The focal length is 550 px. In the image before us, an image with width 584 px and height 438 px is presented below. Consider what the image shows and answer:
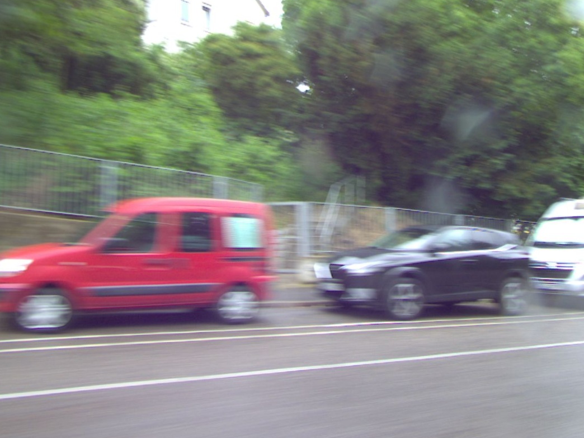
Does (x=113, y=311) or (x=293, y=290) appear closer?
(x=113, y=311)

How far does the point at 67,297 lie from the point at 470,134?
12.5 meters

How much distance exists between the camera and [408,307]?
922 cm

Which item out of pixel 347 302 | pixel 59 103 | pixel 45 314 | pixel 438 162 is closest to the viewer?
pixel 45 314

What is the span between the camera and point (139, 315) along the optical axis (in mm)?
7797

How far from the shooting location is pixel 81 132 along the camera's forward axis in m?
11.8

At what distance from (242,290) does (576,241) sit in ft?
26.8

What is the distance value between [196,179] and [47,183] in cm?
335

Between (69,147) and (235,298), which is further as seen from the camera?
(69,147)

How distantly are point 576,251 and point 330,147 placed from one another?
308 inches

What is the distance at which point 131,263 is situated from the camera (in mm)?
7241

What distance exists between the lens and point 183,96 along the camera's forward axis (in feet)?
54.3

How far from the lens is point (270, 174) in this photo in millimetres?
17275

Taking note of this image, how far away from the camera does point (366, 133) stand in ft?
56.1

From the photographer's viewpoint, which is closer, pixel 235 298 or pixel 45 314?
pixel 45 314

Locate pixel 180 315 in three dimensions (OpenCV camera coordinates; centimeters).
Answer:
(-160, 132, 782)

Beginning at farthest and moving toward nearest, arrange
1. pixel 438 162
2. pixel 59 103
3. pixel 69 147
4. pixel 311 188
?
pixel 311 188 > pixel 438 162 > pixel 59 103 > pixel 69 147

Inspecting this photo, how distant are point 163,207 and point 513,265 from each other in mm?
6926

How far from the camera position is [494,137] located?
15.6 metres

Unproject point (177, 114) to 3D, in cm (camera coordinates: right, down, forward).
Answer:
(-284, -246, 1350)

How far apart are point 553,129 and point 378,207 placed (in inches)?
230

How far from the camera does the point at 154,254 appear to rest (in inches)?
290

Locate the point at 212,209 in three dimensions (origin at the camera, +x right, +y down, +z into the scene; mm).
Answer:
(-1152, -128, 7878)
